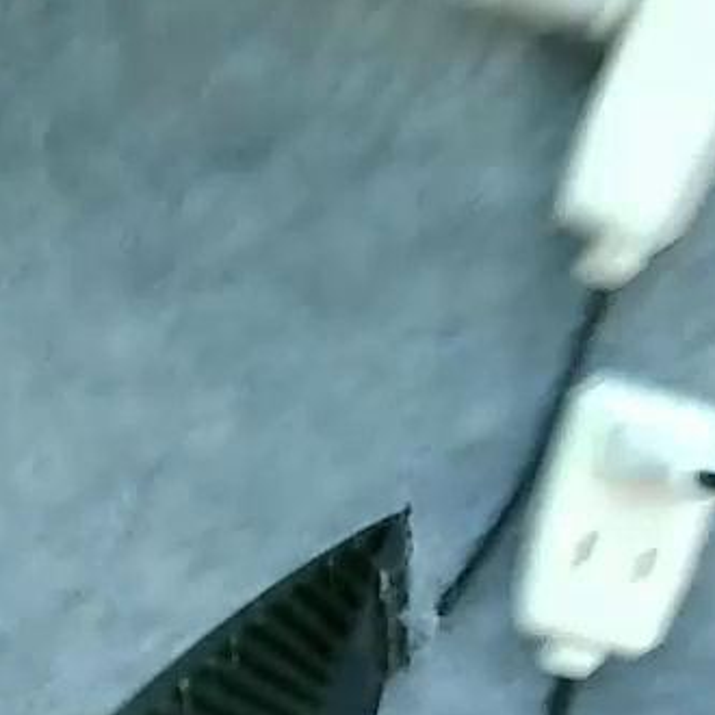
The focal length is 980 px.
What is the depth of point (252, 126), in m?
0.231
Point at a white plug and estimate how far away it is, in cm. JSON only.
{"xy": [618, 538], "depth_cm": 19.8}
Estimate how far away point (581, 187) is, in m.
0.192
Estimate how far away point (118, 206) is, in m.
0.246
